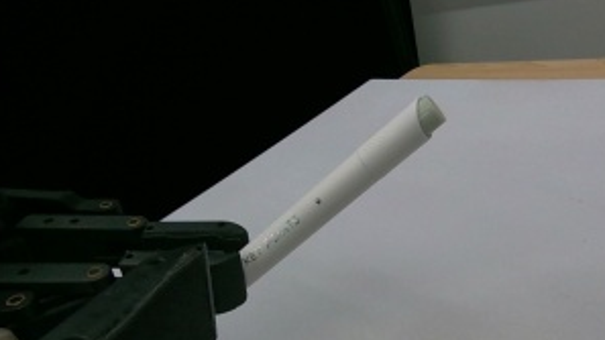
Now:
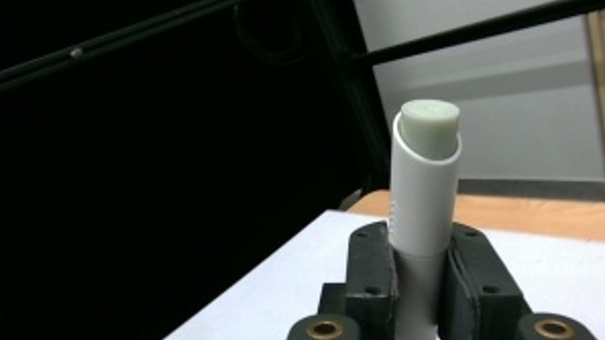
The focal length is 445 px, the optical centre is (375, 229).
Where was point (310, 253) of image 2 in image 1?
[357, 116]
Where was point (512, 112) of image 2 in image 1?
[556, 18]
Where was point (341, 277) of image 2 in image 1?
hidden
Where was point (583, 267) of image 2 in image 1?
out of view
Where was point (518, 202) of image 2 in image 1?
out of view
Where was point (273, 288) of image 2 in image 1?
[317, 148]
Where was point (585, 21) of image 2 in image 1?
out of view
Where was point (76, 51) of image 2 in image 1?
out of view
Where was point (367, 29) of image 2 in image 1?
out of view
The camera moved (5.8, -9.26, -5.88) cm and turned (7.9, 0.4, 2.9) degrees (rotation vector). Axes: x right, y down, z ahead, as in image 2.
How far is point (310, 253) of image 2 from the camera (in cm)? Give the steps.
In image 1: (357, 116)
Lens distortion: small
Without the rotation = (357, 116) rotated by (-7.9, -0.4, -2.9) degrees = (350, 181)
Parallax in y = 181 - 253 = -72 px
Pixels from centre = 181 - 229 = -48 px
Depth = (focal length * move down - pixels from centre * move ahead) / parallax = (445 * (-9.26) - (-48) * (-5.88)) / (-72) = (-4120.7 - 282.24) / (-72) = -4402.94 / (-72) = 61.2 cm
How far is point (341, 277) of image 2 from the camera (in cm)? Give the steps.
In image 1: hidden, so can't triangulate
Depth by eye ~ 52.4 cm
